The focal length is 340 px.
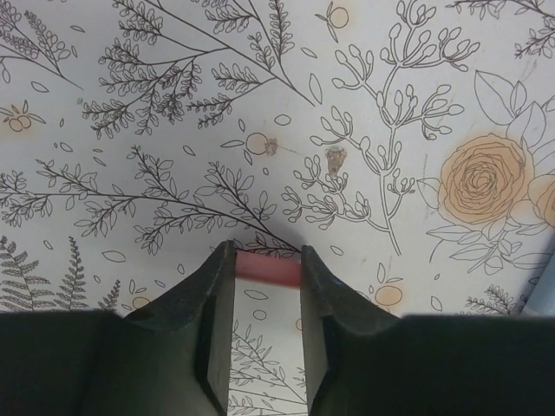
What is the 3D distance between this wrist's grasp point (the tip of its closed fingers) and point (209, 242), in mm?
26

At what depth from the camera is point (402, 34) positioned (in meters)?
0.125

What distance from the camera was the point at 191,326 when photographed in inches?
2.78

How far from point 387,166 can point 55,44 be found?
13.6 cm

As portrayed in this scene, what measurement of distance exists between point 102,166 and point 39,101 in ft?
0.110

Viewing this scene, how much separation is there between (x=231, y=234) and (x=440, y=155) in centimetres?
9.4

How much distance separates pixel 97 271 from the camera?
6.14 inches

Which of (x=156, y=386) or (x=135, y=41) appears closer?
(x=156, y=386)

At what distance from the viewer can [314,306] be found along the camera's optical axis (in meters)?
0.106

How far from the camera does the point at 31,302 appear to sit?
16.1cm

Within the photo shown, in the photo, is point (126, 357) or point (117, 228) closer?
point (126, 357)

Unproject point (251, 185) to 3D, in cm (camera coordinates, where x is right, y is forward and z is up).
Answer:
(-0.8, 14.3, 1.1)

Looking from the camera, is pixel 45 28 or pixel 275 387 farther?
pixel 275 387

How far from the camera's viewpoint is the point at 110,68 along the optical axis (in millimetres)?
128

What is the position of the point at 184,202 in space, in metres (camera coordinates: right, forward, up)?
(-0.037, 0.145, 0.004)

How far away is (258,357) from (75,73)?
15.1 centimetres

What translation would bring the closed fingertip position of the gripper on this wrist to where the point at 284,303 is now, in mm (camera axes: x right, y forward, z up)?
(8, 12, -26)

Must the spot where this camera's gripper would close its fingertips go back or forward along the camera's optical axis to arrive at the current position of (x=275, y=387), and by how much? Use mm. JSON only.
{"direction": "forward", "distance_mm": 29}

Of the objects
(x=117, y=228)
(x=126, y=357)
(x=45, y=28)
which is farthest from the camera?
(x=117, y=228)

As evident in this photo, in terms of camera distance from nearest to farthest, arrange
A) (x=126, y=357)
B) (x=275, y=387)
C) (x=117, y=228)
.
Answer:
1. (x=126, y=357)
2. (x=117, y=228)
3. (x=275, y=387)

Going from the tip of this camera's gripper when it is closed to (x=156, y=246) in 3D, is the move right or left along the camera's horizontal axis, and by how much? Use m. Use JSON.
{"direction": "left", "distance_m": 0.050}

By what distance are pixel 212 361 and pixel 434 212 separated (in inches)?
4.32

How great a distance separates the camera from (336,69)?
128 mm

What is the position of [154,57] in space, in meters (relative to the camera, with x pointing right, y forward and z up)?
(-0.044, 0.127, 0.058)

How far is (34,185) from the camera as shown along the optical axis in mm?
143

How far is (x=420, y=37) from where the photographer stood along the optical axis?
12.5 cm

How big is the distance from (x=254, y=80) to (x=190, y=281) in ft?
0.258
